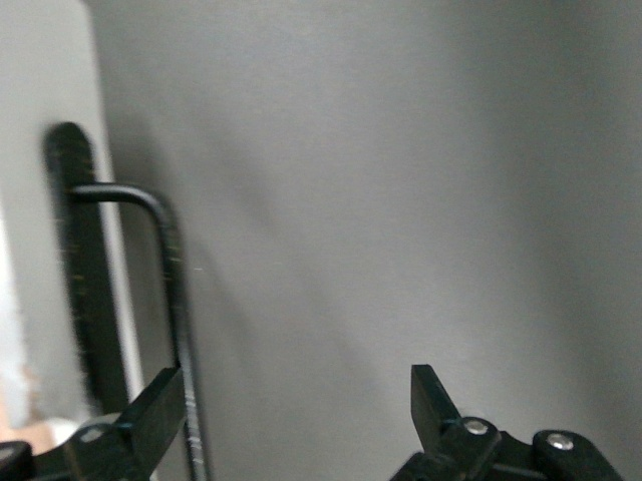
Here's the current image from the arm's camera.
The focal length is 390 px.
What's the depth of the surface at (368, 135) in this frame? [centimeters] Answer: 28.2 cm
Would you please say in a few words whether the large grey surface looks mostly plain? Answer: Yes, it looks mostly plain.
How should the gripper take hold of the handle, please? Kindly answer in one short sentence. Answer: Close the jaws around the long straight part of the bar and pull gently.
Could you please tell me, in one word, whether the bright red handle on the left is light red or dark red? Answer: Black
